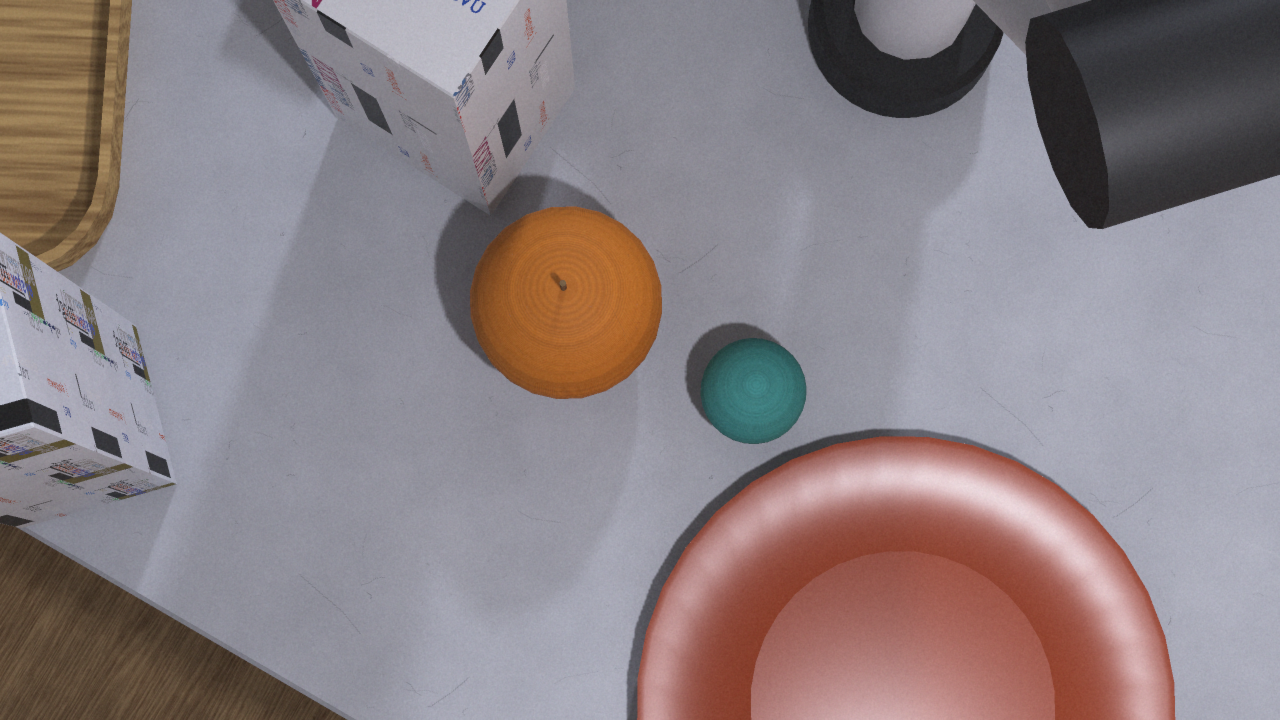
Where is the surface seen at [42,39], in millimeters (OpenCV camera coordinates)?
(-252, -135, 931)

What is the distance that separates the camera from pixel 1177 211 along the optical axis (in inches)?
36.43

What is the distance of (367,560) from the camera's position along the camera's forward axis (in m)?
0.90

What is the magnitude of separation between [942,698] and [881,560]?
6.1cm

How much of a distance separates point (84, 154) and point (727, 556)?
0.32 meters

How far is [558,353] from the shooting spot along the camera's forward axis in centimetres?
85.2

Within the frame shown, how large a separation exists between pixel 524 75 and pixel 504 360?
0.380ft

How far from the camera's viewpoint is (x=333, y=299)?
0.92m

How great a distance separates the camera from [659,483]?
2.983 ft

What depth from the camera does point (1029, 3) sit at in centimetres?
64.3

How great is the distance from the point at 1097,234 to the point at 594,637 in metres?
0.27

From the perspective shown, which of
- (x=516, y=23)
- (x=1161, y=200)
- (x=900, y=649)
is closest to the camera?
(x=1161, y=200)

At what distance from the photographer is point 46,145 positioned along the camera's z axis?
92.5cm

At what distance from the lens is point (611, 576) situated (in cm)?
90.4

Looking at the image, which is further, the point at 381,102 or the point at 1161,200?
the point at 381,102

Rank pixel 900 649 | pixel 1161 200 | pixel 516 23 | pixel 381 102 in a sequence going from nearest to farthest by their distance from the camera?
pixel 1161 200 < pixel 516 23 < pixel 381 102 < pixel 900 649

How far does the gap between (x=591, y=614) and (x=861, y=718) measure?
4.61 inches

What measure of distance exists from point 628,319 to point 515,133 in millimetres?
86

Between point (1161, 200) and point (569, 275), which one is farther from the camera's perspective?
point (569, 275)

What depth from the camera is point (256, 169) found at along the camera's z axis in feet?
3.04

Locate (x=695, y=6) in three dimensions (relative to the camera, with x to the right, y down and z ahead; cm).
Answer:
(2.4, -15.0, 93.7)

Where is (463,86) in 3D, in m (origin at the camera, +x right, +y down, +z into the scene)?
(-0.059, -0.091, 0.735)

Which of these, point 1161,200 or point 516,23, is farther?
point 516,23
